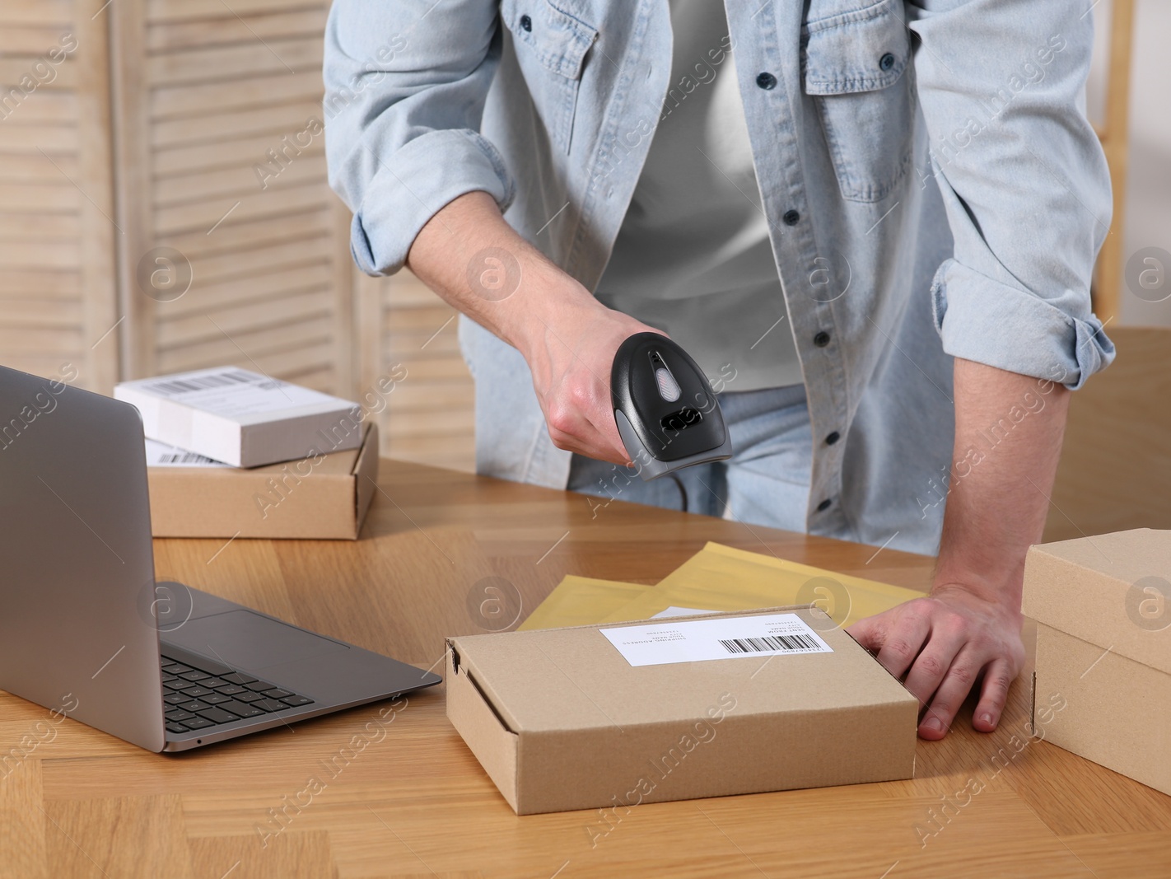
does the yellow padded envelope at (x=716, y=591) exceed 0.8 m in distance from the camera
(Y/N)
Y
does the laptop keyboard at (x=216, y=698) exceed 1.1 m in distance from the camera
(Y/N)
Y
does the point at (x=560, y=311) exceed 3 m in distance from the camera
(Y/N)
N
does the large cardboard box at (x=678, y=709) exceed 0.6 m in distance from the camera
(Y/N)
Y
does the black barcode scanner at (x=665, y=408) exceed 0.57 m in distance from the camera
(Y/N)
Y
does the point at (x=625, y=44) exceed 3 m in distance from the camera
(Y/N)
N
